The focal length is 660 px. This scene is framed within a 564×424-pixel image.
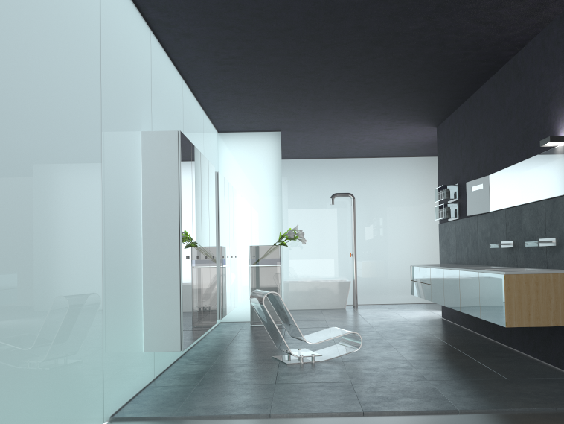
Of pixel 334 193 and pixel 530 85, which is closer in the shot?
pixel 530 85

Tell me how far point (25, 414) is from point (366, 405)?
2.87m

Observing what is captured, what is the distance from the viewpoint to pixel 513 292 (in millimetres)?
6562

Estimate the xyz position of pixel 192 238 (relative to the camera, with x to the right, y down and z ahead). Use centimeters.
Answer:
(-99, 30, 730)

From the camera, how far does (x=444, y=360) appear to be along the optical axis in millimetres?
7824

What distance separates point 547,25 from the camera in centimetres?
731

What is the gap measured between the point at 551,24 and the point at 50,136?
217 inches

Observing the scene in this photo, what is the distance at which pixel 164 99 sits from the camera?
7.99 meters

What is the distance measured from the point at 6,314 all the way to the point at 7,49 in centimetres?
143

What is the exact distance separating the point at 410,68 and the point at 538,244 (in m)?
3.11

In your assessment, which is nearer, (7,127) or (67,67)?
(7,127)

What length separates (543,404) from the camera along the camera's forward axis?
17.9ft

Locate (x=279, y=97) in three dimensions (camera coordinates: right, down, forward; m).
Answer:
(-0.04, -1.80, 10.51)

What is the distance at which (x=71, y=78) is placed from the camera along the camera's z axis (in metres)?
4.68

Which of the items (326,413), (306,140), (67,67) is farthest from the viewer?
(306,140)

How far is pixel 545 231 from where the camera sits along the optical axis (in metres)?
7.38

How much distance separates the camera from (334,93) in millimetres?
10267

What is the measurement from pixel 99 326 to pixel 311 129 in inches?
338

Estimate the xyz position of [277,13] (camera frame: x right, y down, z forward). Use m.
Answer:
(-0.04, -2.04, 6.88)

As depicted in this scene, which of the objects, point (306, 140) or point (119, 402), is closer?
point (119, 402)

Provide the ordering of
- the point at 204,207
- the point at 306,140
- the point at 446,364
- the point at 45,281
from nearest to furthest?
1. the point at 45,281
2. the point at 446,364
3. the point at 204,207
4. the point at 306,140

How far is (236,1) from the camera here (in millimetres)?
6532

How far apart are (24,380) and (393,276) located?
1375cm
